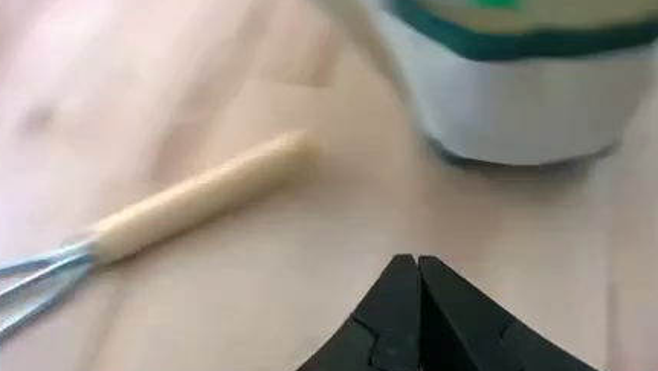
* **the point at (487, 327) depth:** 7.0 cm
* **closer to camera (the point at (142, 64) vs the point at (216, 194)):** the point at (216, 194)
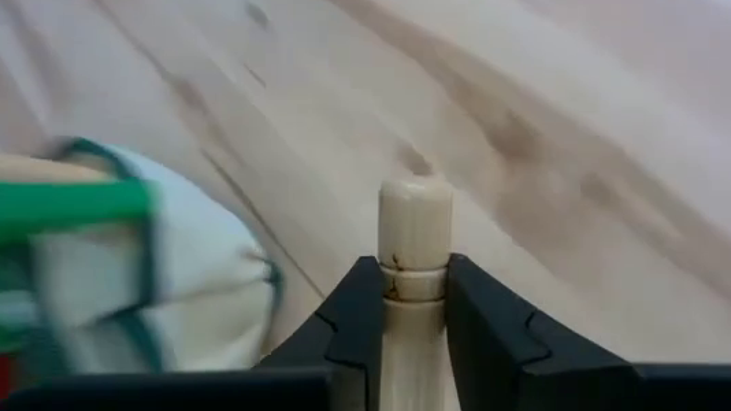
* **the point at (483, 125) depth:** 21.1 cm
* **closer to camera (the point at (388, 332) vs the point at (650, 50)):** the point at (388, 332)
